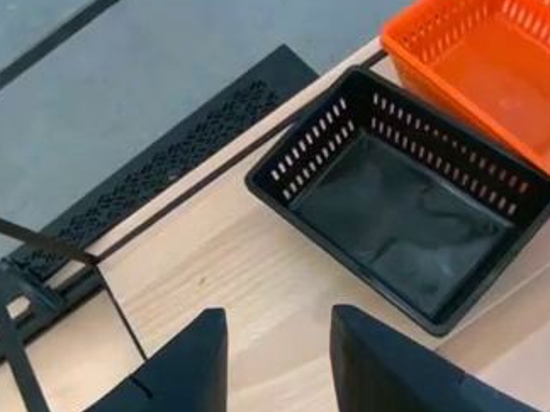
### Would the black basket @ (408,216) remain out ahead of the end effector after it moves 20 cm forward?
Yes.

### In the left-right direction, how far is the orange basket @ (528,51) from the fingers? Measure in centimetres.
Just about 21.5 cm to the right.

### How far must you still advance to be level with the orange basket @ (528,51)? Measure in centimetres.
Still 33.5 cm.

### Seen from my wrist camera, is the orange basket @ (528,51) above or below my line, and how far? Measure in centimetres.
Should be 4.6 cm up.

### In this wrist-cam shot, is the black basket @ (408,216) right of the fingers?
Yes.

